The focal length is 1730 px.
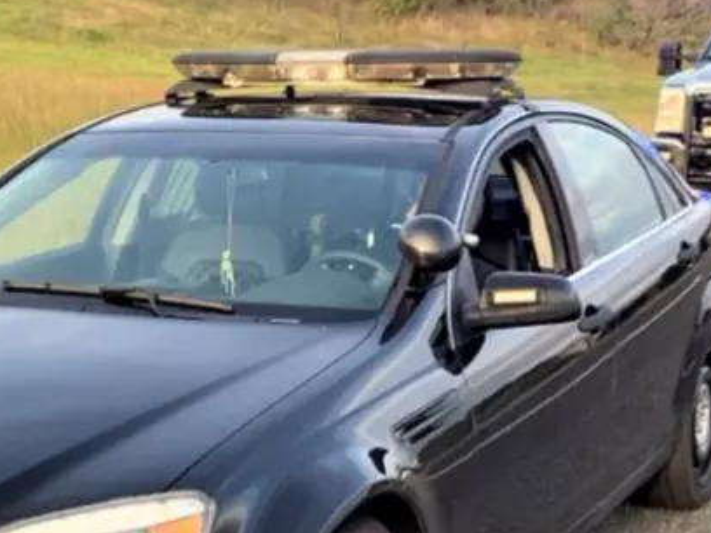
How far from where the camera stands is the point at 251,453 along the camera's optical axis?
3383 millimetres

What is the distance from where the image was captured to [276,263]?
14.7 ft

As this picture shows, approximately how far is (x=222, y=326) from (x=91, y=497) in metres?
1.00

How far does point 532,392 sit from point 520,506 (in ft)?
0.98

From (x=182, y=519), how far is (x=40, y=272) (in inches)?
60.6

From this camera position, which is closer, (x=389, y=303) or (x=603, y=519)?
(x=389, y=303)

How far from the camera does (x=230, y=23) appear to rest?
44.2m

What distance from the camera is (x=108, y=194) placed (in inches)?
192

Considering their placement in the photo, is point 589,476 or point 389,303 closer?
point 389,303

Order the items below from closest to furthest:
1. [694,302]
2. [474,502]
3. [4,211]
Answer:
[474,502] < [4,211] < [694,302]

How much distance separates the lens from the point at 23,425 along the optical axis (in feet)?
11.3

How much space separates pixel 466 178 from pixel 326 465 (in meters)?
1.37

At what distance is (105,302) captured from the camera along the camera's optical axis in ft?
14.2

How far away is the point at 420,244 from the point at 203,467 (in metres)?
1.07

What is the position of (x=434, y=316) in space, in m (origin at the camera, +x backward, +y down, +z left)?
(-4.23, 0.12, -0.19)

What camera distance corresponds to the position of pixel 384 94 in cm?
524

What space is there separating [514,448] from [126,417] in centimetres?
128

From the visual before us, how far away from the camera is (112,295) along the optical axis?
4363 millimetres

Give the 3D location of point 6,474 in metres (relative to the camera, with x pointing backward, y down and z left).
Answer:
(-3.23, 0.39, 0.66)

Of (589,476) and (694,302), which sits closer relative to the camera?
(589,476)

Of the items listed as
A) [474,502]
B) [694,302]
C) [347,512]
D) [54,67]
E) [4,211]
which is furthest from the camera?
[54,67]

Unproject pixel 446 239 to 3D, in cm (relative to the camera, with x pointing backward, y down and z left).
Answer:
(-420, -6, -22)

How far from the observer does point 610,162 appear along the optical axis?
5.77 metres
